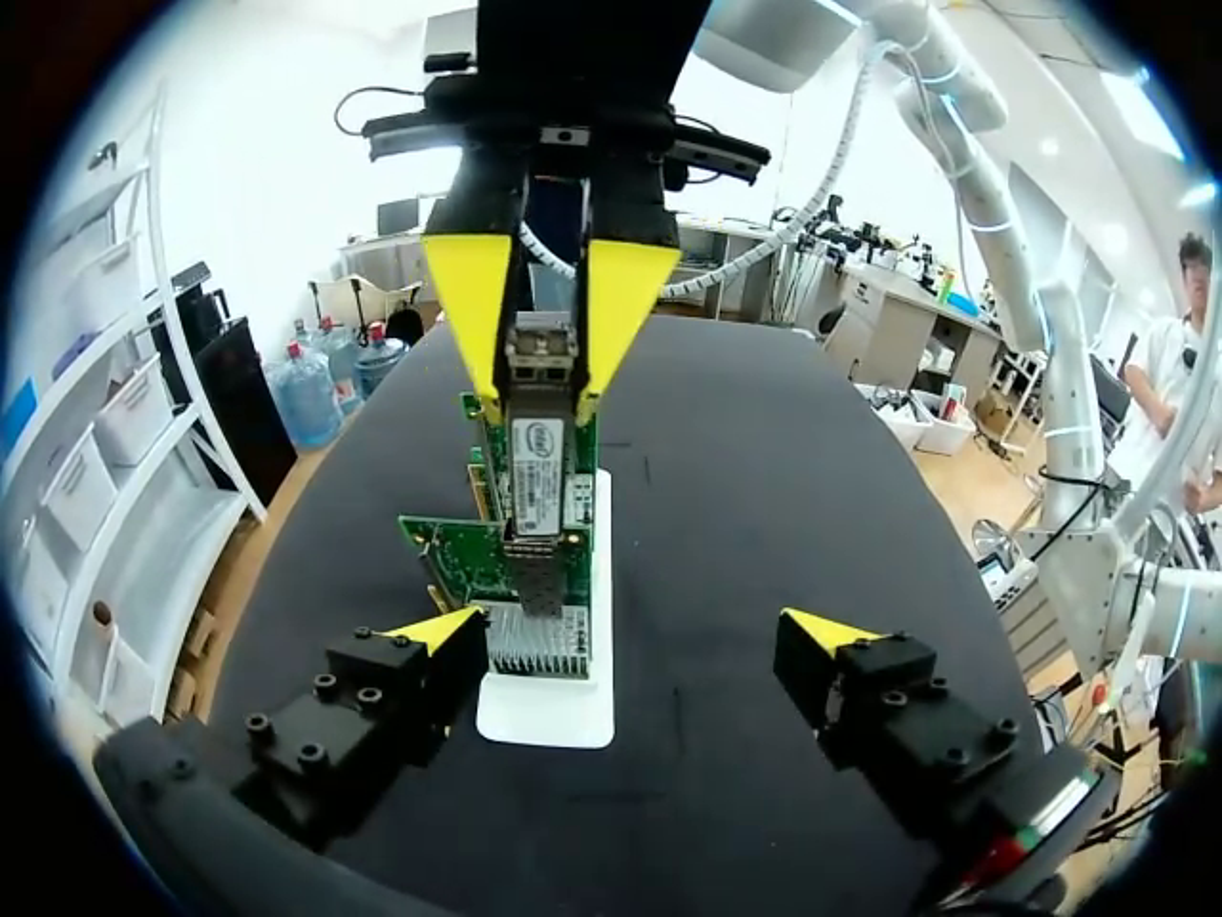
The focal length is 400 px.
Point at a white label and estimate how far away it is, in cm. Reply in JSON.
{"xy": [537, 438], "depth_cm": 8.8}
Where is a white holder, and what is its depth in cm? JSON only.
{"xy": [524, 707], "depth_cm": 20.0}
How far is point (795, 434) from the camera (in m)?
0.435
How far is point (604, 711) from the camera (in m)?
0.203
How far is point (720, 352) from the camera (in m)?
0.581
